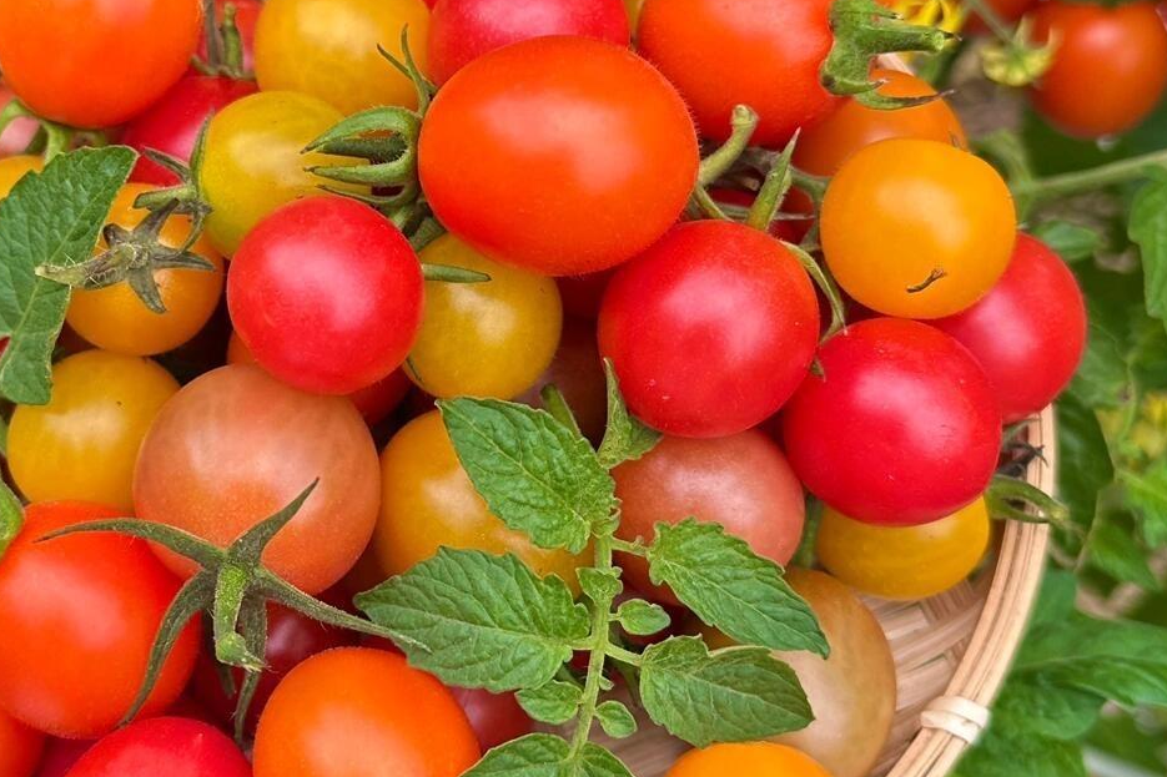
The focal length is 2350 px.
How distant is the red cherry tomato at (558, 154) from point (600, 110)?
0.9 cm
How far back from the lens is the red cherry tomato at (558, 154)?
34.6 cm
Compute the depth of point (600, 110) in camera coordinates.
34.9 cm
Give the depth of point (506, 608) relative to the camera.
34.7 cm
Find the distance between point (523, 166) and point (506, 608).
6.5 cm
What depth would a depth sensor at the camera report for point (66, 440)?
38.5 cm
Looking at this photo, what's the depth of point (523, 166)?
34.7 cm
